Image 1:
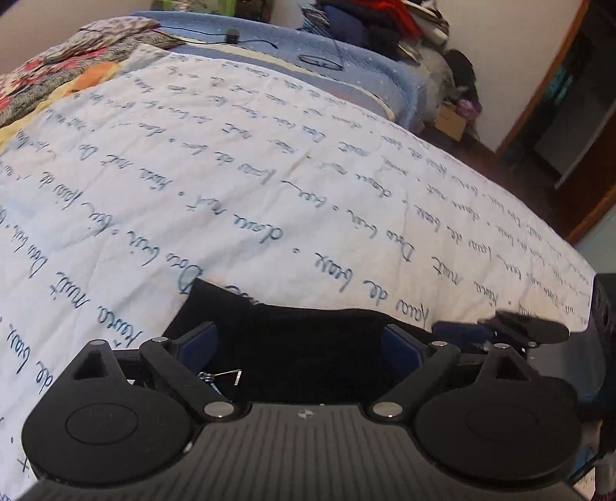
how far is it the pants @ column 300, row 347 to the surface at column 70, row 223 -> about 24.7cm
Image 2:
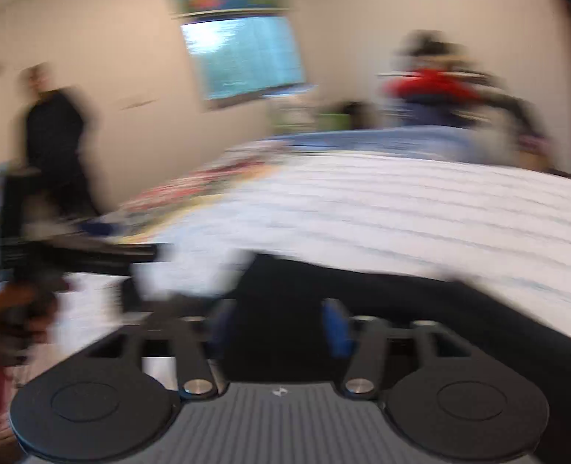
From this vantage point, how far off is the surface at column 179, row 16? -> about 187.9cm
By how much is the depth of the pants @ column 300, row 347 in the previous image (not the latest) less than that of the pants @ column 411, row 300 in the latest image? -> 5.7cm
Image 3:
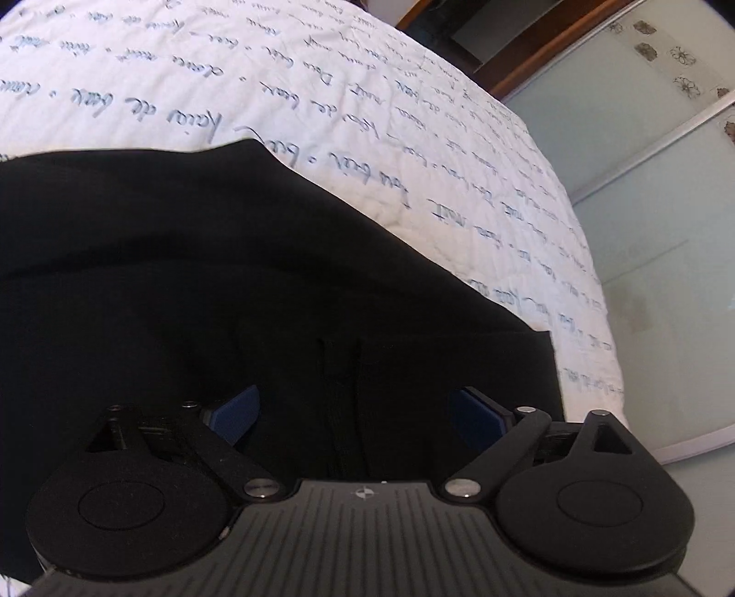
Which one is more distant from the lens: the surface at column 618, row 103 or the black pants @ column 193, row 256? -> the surface at column 618, row 103
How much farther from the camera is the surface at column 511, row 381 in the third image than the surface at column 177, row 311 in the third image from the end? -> 5.0cm
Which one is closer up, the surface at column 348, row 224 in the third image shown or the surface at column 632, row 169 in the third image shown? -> the surface at column 348, row 224 in the third image shown
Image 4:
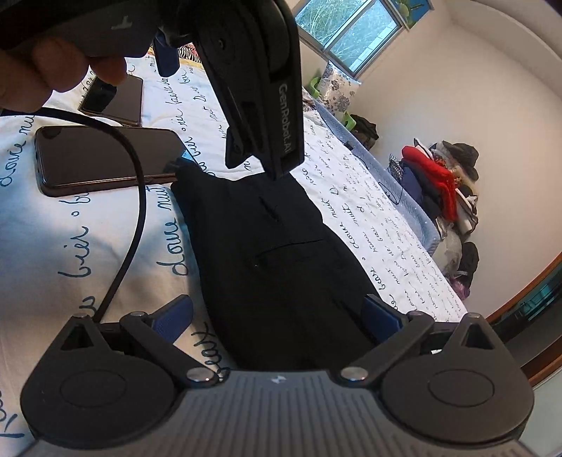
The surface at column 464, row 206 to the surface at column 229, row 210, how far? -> about 234.1cm
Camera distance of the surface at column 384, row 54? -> about 237.1cm
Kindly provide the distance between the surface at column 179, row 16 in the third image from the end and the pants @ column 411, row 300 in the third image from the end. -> about 290.7cm
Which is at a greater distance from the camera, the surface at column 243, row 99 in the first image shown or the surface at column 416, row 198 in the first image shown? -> the surface at column 243, row 99 in the first image shown
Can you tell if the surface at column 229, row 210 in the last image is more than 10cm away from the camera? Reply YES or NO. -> YES
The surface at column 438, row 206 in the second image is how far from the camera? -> about 44.8cm
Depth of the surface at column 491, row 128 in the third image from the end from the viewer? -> about 151.4cm
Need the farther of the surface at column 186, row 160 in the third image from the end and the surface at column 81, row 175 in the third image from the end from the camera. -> the surface at column 186, row 160 in the third image from the end
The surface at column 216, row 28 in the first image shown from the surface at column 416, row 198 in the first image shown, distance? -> about 104.3cm
